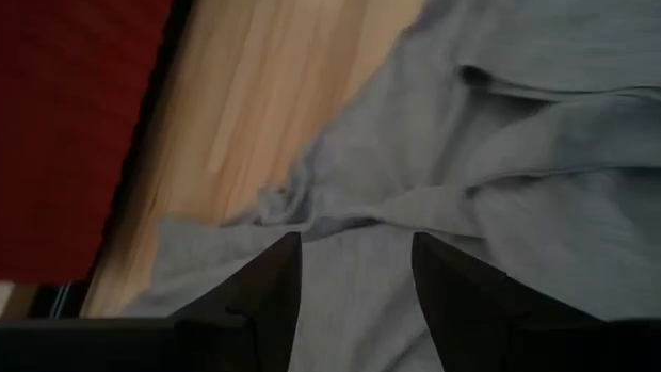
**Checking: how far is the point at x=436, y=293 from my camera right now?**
approx. 9cm

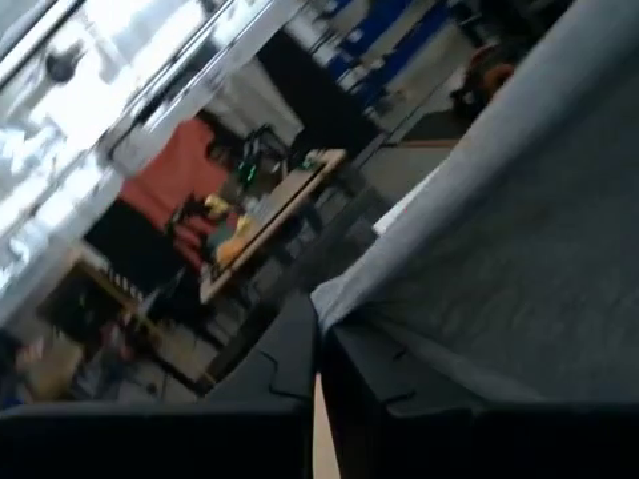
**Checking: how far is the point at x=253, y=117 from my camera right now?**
approx. 411cm

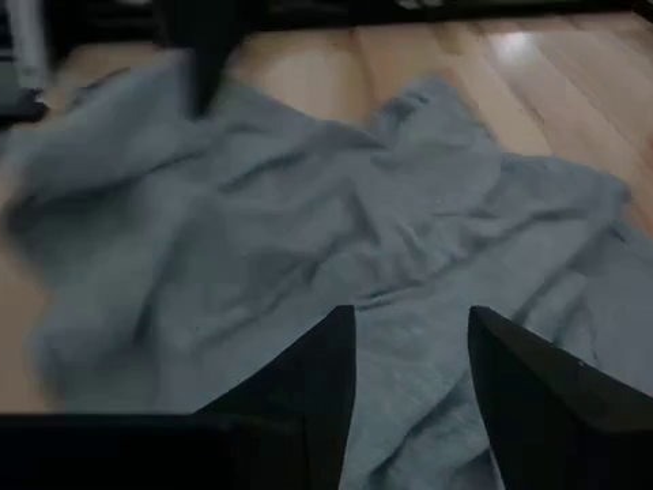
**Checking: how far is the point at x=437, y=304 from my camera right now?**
approx. 25cm

